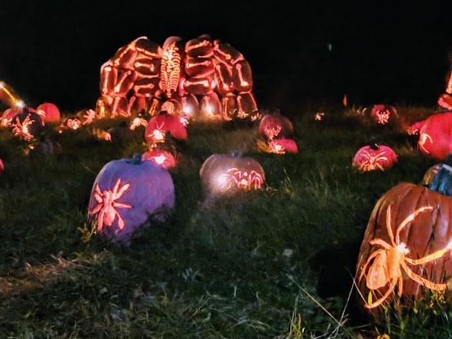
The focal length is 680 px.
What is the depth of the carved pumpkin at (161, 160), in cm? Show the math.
Edge pixels: (144, 153), (176, 165)
Real size ≈ 34.0 cm
Size in the image = sqrt((176 - 144)^2 + (165 - 153)^2) = 34 px
Distance from the camera = focal length * real size / size in the image = 680 * 34.0 / 34 = 680.0 cm
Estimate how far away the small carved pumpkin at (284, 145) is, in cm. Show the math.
Edge pixels: (267, 146), (297, 145)
Real size ≈ 34.3 cm
Size in the image = sqrt((297 - 267)^2 + (146 - 145)^2) = 30 px
Distance from the camera = focal length * real size / size in the image = 680 * 34.3 / 30 = 777.5 cm
